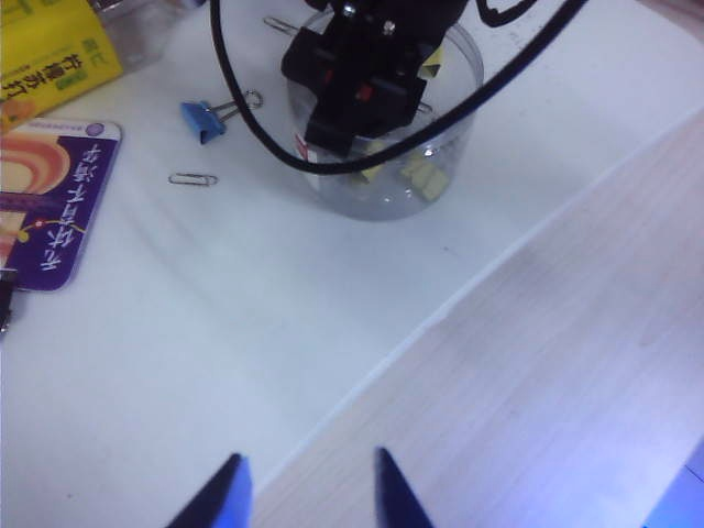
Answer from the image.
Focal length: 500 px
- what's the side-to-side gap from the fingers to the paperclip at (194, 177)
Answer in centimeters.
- 9.1 centimeters to the left
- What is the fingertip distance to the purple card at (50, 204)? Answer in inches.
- 10.1 inches
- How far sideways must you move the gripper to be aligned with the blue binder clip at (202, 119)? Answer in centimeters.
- 8.9 centimeters to the left
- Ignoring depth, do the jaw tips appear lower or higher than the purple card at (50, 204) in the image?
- Lower
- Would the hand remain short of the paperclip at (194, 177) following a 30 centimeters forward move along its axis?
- Nope
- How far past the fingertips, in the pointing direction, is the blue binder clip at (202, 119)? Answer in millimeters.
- 242 millimeters
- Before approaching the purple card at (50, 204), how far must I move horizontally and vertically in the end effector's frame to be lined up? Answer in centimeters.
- 16.5 centimeters to the left and 2.6 centimeters down
